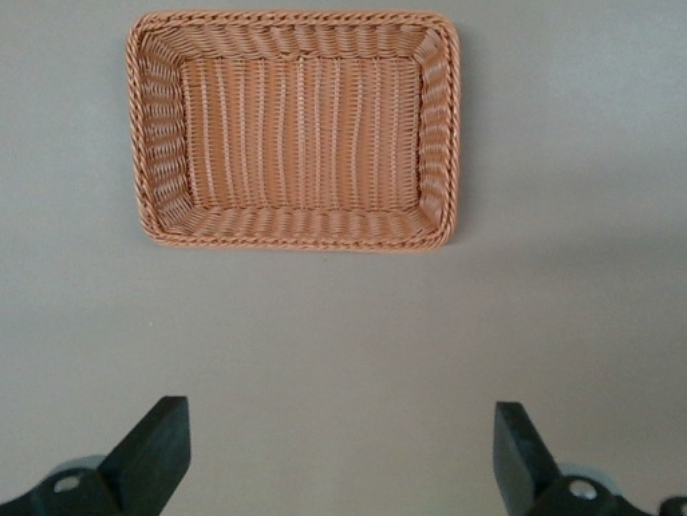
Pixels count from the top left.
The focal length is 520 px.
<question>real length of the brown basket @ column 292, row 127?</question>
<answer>Approximately 0.344 meters.</answer>
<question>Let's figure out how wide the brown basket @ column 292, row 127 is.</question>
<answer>Approximately 0.243 meters.</answer>
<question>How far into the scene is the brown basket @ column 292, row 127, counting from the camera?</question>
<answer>Approximately 0.599 meters.</answer>
